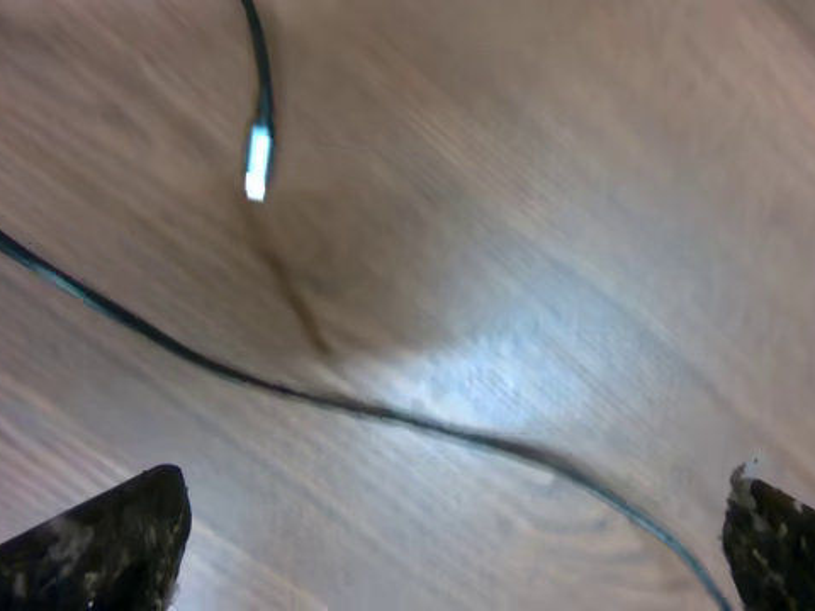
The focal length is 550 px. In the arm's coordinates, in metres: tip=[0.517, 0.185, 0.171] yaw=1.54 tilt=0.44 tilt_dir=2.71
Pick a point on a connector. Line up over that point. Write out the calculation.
Connector: at (262, 143)
Spot straight below the gripper: (397, 356)
Gap right in the picture ≈ -0.062 m
Gap up in the picture ≈ 0.098 m
Picture right, in the arm's axes = (cos(yaw), sin(yaw)) = (cos(1.54), sin(1.54)) = (0.031, 1.000)
Picture up, in the arm's axes = (-sin(yaw), cos(yaw)) = (-1.000, 0.031)
Move = gap right * picture right + gap up * picture up = -0.062 * (0.031, 1.000) + 0.098 * (-1.000, 0.031) = (-0.100, -0.059) m
New position = tip + move = (0.517, 0.185) + (-0.100, -0.059) = (0.417, 0.126) m
Distance to move = sqrt((-0.100)^2 + (-0.059)^2) = 0.116 m
Lined up before the move (within 0.02 m)? 0.116 >= 0.02, so no
